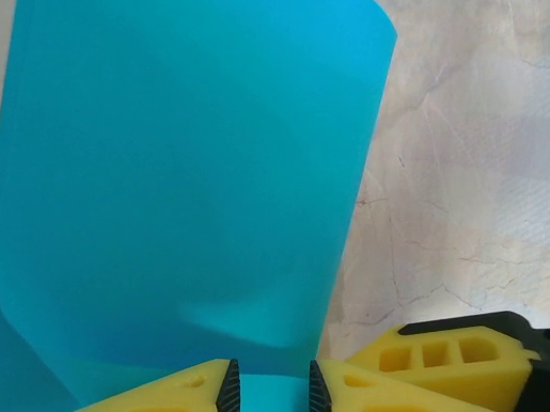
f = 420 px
Input: Which is at a greater distance from the camera, the surface at (380, 117) or the surface at (197, 289)?
Output: the surface at (380, 117)
Input: Camera-to-surface at (411, 333) range?
Output: roughly 13.6 centimetres
Input: At what distance from the camera does the surface at (404, 251) appear?
Output: roughly 16.4 centimetres
Input: Say whether the surface at (460, 181) is located less than 40 centimetres from the camera that shot this. Return a boolean.
Output: true
Input: Say whether the surface at (216, 411) sits closer to the lens than the surface at (348, 173) does. Return a boolean.
Output: true
Input: Measure how far the surface at (404, 251) and the surface at (197, 289) are from each other.
Output: roughly 9.4 centimetres
